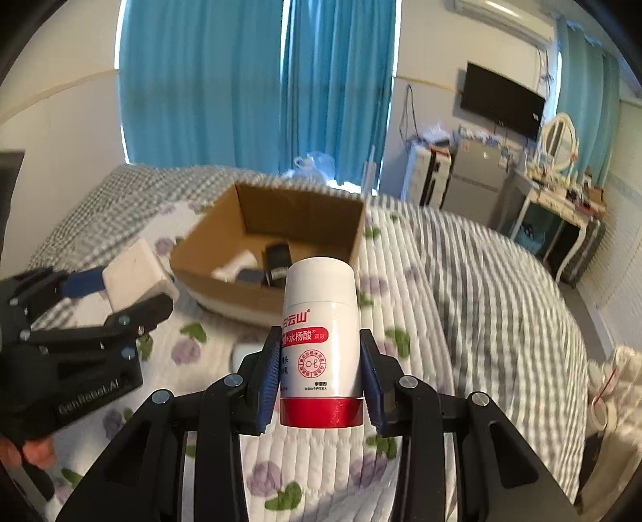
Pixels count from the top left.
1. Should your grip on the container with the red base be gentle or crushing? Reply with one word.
Gentle
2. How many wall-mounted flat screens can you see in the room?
There is one flat screen on the wall.
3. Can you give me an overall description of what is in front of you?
You are facing a bed or similar surface with checked and floral quilted covers, and your gripper is holding a white bottle with a red base. An open cardboard box with a few items inside sits behind it, and another gripper on the left holds a pale block-like object. In the background there are blue curtains, a wall-mounted screen, a small fridge and a white dressing table with a mirror.
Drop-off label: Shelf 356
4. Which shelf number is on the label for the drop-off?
Shelf 356
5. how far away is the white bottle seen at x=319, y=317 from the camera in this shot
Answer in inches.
About 4.0 inches from the camera.
